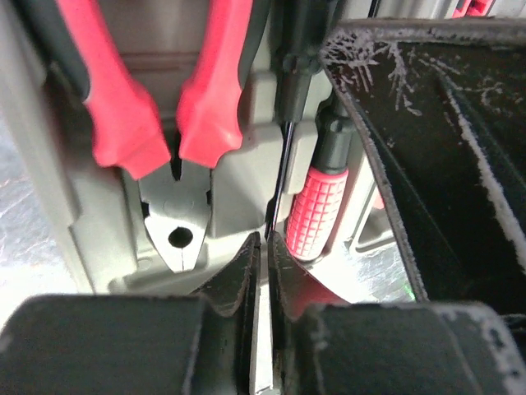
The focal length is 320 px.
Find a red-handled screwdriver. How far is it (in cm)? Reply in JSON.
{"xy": [316, 206], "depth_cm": 14.5}
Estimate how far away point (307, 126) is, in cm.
11.9
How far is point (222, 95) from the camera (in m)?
0.089
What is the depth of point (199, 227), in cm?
12.3
